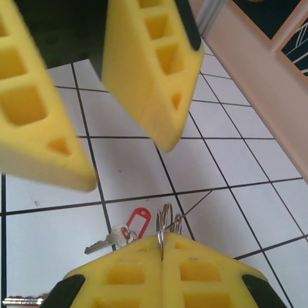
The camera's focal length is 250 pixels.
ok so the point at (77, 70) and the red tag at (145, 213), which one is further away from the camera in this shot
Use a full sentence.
Comparing how far the point at (77, 70) and the red tag at (145, 213) are from the camera, the farther is the point at (77, 70).
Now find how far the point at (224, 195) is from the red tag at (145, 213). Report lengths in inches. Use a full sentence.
The distance from the red tag at (145, 213) to the point at (224, 195) is 5.3 inches.
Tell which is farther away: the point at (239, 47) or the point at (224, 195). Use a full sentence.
Of the two, the point at (239, 47) and the point at (224, 195), the farther is the point at (239, 47).
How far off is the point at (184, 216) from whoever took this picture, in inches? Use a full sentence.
The camera is separated from the point at (184, 216) by 12.8 inches.
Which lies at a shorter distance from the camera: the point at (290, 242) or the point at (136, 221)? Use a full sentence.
Checking the point at (290, 242) against the point at (136, 221), the one with less depth is the point at (136, 221).
